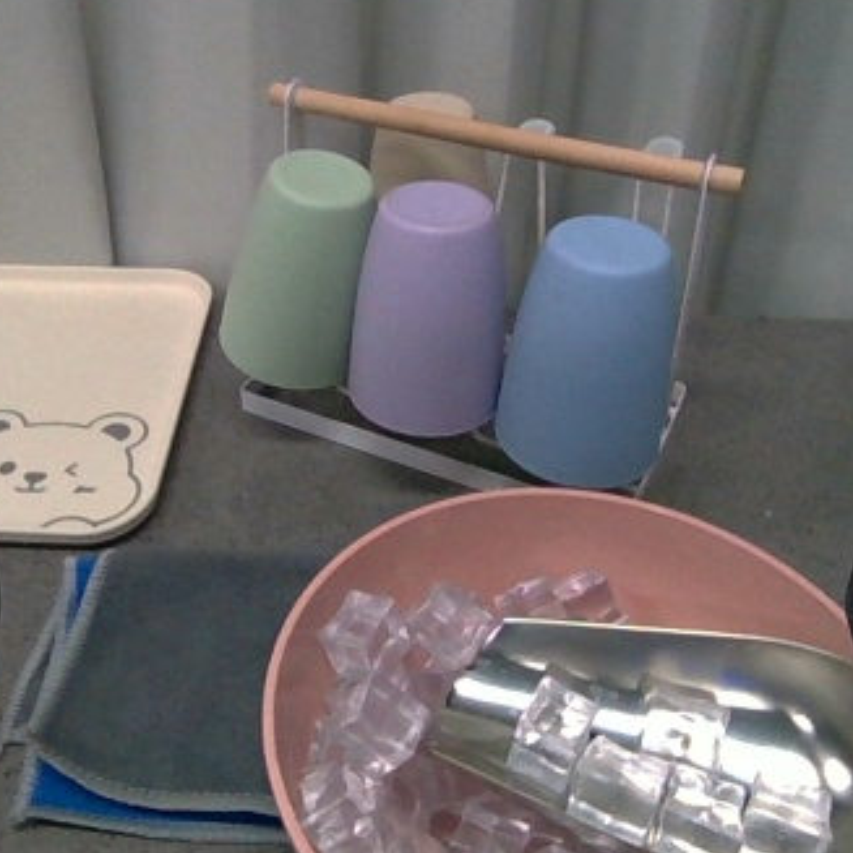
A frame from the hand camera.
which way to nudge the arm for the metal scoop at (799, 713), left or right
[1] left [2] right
2

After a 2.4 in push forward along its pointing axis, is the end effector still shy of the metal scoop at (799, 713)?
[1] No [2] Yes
2

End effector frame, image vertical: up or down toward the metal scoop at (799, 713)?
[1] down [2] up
1

